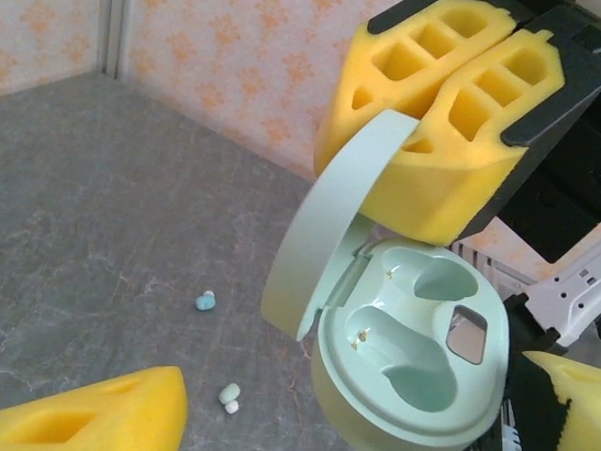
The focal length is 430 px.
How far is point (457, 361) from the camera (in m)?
0.088
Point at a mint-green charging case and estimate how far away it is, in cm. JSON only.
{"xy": [410, 348], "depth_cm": 9.2}
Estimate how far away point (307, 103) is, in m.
0.761
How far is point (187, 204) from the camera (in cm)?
60.4
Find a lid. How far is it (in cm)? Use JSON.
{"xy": [322, 238], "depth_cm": 6.7}
